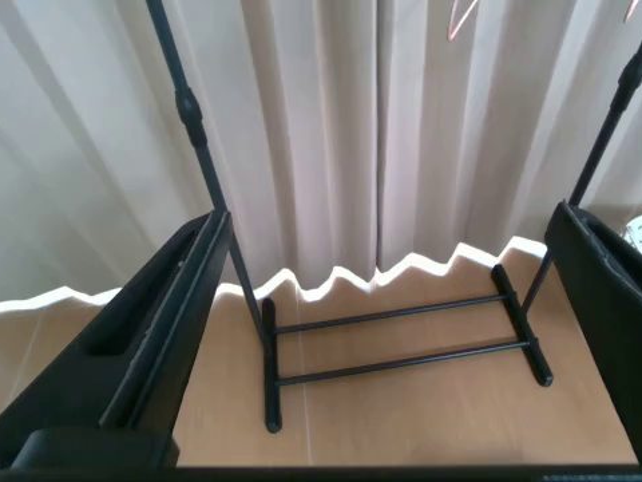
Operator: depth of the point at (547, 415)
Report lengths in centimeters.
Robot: The point at (547, 415) sits about 111.2 cm away.
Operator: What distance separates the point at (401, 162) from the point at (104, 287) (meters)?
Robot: I get 0.997 m.
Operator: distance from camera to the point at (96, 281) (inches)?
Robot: The camera is 55.2 in from the point at (96, 281).
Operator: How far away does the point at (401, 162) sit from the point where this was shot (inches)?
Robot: It's 43.0 in away.
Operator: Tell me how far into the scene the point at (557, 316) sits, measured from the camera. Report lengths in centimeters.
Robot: The point at (557, 316) sits about 129.9 cm away.
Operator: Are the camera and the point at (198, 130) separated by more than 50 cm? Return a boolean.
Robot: True
